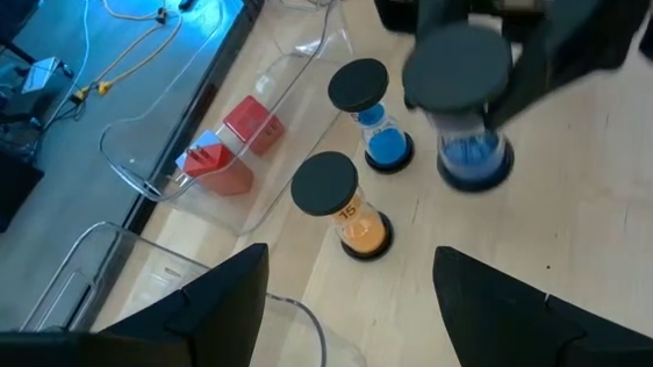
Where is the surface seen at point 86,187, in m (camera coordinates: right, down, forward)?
(-1.356, 0.023, 2.067)

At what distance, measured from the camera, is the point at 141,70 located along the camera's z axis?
2.52 m

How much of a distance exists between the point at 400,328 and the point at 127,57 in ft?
9.95

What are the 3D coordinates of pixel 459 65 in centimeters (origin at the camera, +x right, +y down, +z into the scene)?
(5.7, -5.1, 16.6)

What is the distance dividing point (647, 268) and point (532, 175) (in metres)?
0.09

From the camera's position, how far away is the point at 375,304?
0.967 feet

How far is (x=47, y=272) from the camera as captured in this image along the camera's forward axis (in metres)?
1.83

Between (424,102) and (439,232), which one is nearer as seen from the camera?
(424,102)

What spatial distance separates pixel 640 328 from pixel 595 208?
0.08 metres

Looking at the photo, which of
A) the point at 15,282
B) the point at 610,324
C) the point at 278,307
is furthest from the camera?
the point at 15,282

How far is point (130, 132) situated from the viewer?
0.41 m

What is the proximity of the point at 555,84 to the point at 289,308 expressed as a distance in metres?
0.25

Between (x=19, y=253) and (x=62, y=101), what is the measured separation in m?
1.29

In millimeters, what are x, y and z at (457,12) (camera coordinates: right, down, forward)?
(68, -89, 200)

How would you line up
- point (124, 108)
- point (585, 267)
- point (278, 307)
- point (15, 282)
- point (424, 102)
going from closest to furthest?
point (424, 102) < point (585, 267) < point (278, 307) < point (15, 282) < point (124, 108)

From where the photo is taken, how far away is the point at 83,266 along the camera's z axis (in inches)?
16.57

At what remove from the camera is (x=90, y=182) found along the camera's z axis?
2.08m

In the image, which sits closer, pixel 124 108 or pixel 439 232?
pixel 439 232

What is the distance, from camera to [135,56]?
263.8 centimetres

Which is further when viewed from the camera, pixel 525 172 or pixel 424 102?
pixel 525 172

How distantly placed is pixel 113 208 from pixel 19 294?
645 mm

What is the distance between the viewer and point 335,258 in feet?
1.08

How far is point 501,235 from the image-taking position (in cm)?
28.4
